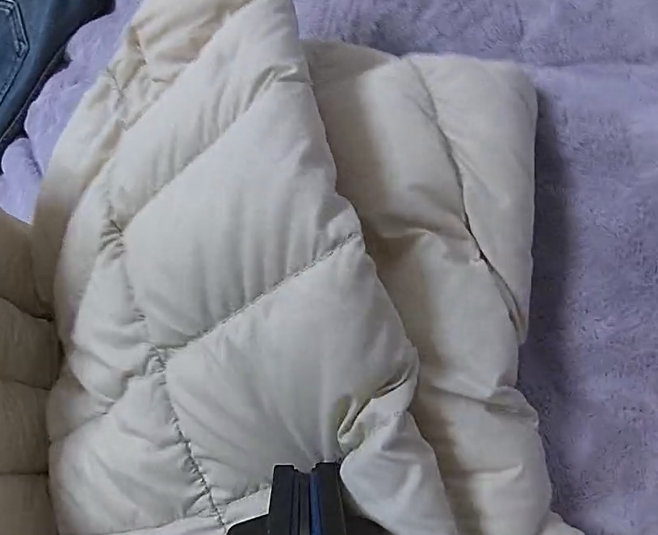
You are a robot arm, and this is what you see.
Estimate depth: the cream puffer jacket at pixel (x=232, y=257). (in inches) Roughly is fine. approximately 5in
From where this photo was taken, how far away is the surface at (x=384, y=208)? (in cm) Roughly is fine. approximately 14cm
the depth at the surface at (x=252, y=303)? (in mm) approximately 132mm
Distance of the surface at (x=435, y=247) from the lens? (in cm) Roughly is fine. approximately 14cm
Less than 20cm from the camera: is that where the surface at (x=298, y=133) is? yes
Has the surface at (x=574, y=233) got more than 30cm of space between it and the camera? no
